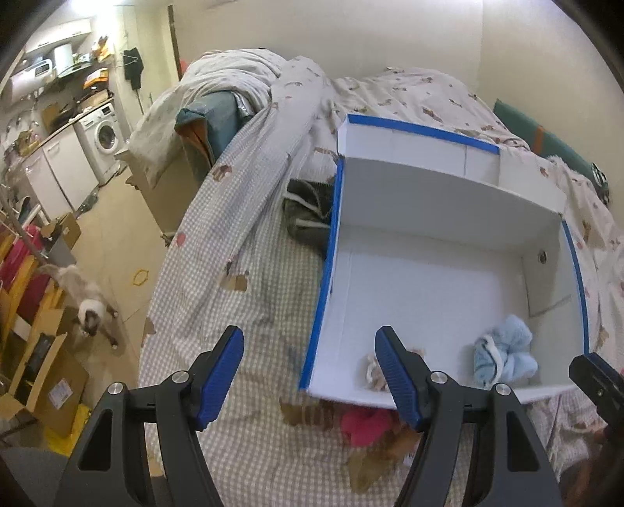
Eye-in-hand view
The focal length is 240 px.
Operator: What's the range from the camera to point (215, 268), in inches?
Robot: It's roughly 13.1 inches from the lens.
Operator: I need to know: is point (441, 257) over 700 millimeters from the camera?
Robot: No
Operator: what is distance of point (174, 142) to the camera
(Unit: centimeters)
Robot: Somewhere near 51.7 centimeters.
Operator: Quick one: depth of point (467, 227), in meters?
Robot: Roughly 0.279 meters from the viewpoint.
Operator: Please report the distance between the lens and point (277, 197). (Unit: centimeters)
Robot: Depth: 43.2 centimeters.
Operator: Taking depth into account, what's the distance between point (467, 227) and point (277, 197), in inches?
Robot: That's roughly 12.8 inches.
